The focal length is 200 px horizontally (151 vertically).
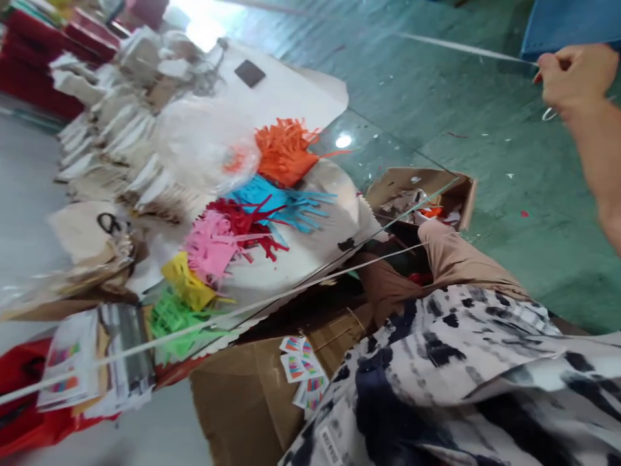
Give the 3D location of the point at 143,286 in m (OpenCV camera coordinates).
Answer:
(-0.557, 0.246, 0.905)

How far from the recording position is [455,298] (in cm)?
40.0

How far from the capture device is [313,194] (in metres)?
0.519

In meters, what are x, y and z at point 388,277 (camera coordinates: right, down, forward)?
(0.250, 0.192, 0.617)

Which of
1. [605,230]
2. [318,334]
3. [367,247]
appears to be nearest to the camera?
[605,230]

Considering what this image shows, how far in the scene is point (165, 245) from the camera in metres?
0.922

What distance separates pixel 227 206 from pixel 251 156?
185 millimetres

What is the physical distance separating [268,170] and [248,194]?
0.098 metres

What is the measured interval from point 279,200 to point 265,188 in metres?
0.053

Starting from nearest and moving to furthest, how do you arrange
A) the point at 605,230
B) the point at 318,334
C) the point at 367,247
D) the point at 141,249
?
1. the point at 605,230
2. the point at 318,334
3. the point at 367,247
4. the point at 141,249

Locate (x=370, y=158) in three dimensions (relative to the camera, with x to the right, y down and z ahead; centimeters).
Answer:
(40.9, -67.6, 133.8)

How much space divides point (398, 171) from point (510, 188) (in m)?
0.639

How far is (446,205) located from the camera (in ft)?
3.308

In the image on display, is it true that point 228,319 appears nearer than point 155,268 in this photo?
Yes

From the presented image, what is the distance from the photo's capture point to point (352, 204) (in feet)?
1.705

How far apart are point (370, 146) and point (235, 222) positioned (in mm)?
1241

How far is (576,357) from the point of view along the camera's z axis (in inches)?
3.50

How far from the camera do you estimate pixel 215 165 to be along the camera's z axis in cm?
65.4

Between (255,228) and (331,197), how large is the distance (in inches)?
9.23

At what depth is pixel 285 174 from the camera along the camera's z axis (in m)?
0.555

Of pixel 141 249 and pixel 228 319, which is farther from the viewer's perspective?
pixel 141 249

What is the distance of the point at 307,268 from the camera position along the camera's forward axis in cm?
49.2

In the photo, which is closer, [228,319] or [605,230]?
[605,230]
